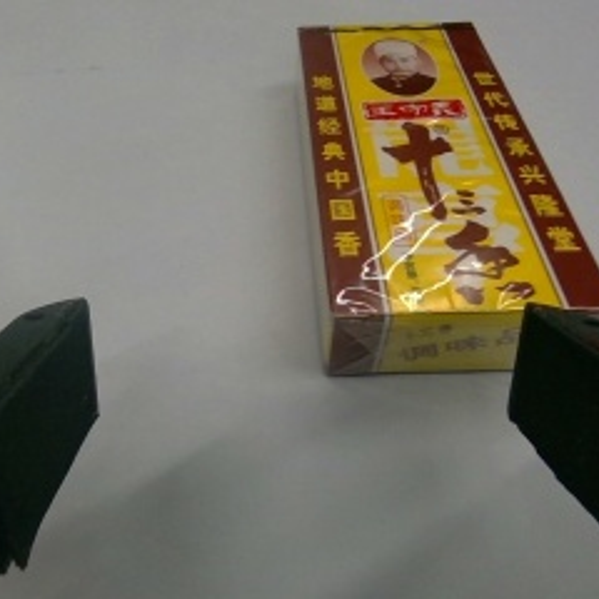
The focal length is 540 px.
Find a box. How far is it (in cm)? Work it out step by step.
Pixel: (445, 188)
Endpoints: (315, 205), (557, 188)
Apparent span = √((557 − 315)² + (205 − 188)²) = 243 px
True span ≈ 5.8 cm
Distance = focal length × true span ÷ apparent span = 540 × 5.8 ÷ 243 = 12.9 cm
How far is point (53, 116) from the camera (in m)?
0.19
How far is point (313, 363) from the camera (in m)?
0.13
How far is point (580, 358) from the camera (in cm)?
7.7
